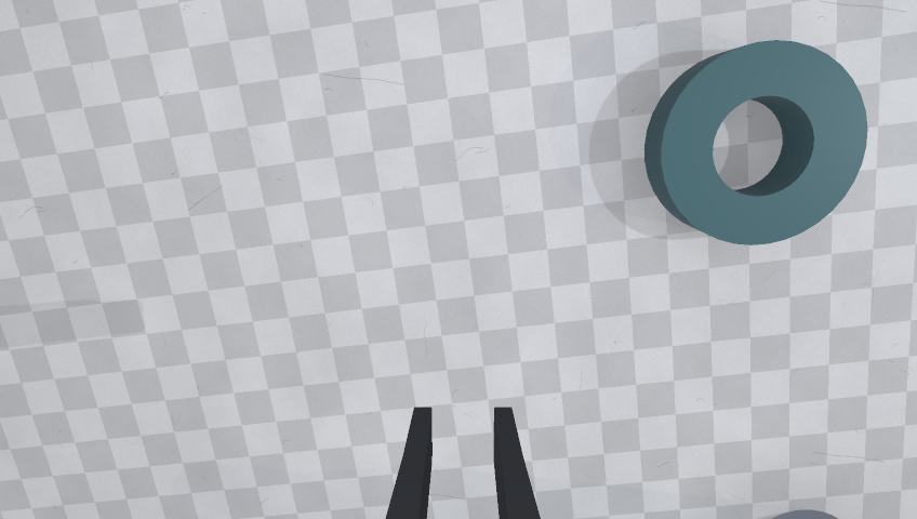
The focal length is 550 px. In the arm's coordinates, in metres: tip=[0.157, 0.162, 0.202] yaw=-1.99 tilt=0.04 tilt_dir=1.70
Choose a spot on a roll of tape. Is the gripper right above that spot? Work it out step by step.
Roll of tape: pixel (805, 159)
Where the gripper would land: (471, 276)
Offset right in the picture ≈ 0.110 m
Offset up in the picture ≈ 0.046 m
Picture right, in the arm's axes = (cos(yaw), sin(yaw)) = (cos(-1.99), sin(-1.99)) = (-0.407, -0.913)
Picture up, in the arm's axes = (-sin(yaw), cos(yaw)) = (0.913, -0.407)
Move = offset right * picture right + offset up * picture up = 0.110 * (-0.407, -0.913) + 0.046 * (0.913, -0.407) = (-0.003, -0.119) m
Target = tip + move = (0.157, 0.162) + (-0.003, -0.119) = (0.154, 0.043) m
Length of the move = sqrt((-0.003)^2 + (-0.119)^2) = 0.119 m
Lined up (within 0.02 m)? 0.119 >= 0.02, so no
